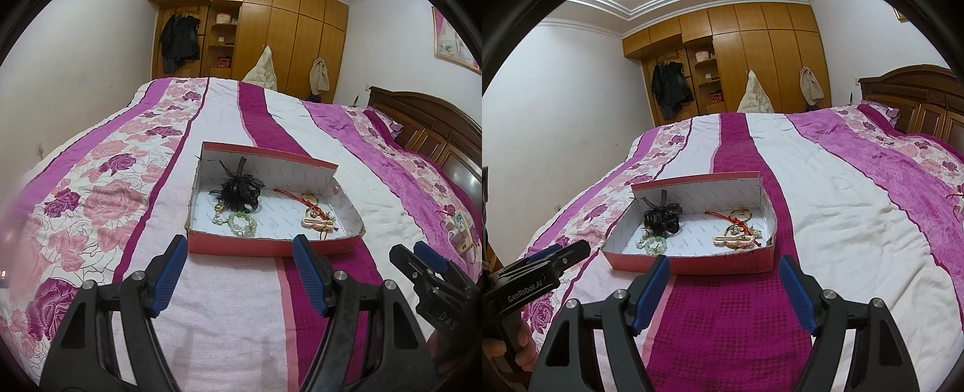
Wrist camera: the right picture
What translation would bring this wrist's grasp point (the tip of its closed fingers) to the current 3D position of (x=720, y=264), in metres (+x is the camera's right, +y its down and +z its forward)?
(-0.005, 0.034, 0.100)

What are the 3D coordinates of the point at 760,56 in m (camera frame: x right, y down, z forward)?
(0.496, -2.051, 1.822)

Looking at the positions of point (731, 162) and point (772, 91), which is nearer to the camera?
point (731, 162)

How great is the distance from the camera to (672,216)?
33.7 cm

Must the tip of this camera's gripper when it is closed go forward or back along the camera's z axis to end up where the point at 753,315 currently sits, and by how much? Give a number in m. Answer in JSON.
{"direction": "forward", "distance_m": 0.054}

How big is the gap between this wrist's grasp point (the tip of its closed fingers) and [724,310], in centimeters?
10.6

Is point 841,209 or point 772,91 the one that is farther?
point 772,91

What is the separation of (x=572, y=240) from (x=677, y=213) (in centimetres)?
32.3

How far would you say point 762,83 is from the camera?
2043mm

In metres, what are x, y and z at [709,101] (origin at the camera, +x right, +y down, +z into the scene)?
(-0.215, -1.730, 2.602)

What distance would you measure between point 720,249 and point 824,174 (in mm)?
356

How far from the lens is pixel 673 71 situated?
2.320 metres

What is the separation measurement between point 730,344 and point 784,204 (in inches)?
10.73

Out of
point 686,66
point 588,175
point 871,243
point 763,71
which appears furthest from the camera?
point 686,66

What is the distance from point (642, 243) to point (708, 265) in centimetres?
16.2

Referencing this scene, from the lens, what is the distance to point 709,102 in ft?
8.575

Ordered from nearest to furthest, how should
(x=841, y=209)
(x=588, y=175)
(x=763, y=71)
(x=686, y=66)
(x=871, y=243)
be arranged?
1. (x=871, y=243)
2. (x=841, y=209)
3. (x=588, y=175)
4. (x=763, y=71)
5. (x=686, y=66)

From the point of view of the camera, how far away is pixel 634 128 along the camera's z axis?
94.27 inches

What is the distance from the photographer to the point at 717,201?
0.367 metres

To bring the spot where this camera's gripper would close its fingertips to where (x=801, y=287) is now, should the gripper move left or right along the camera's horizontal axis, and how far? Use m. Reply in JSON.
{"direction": "right", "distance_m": 0.036}

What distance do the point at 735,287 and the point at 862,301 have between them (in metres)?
0.168

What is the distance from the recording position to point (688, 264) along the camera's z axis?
0.233 meters

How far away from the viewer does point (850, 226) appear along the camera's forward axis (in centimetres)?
26.0

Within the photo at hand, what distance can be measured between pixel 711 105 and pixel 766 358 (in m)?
2.892

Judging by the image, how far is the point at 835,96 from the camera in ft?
6.056

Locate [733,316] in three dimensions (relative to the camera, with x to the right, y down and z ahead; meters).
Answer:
(0.012, 0.123, 0.187)

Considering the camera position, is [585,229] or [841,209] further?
[585,229]
